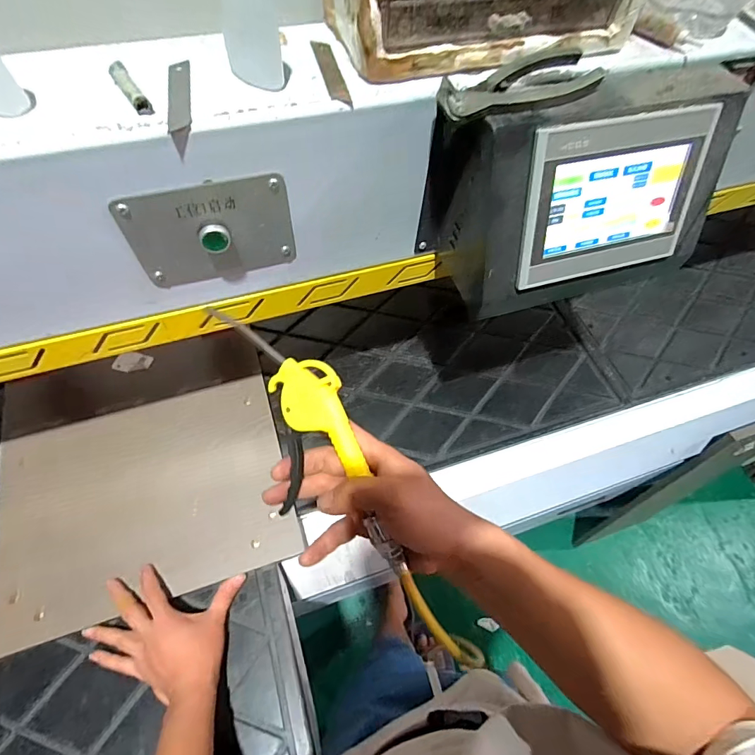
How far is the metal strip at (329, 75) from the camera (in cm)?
37.7
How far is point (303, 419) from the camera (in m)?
0.324
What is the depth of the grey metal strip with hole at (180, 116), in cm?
35.3
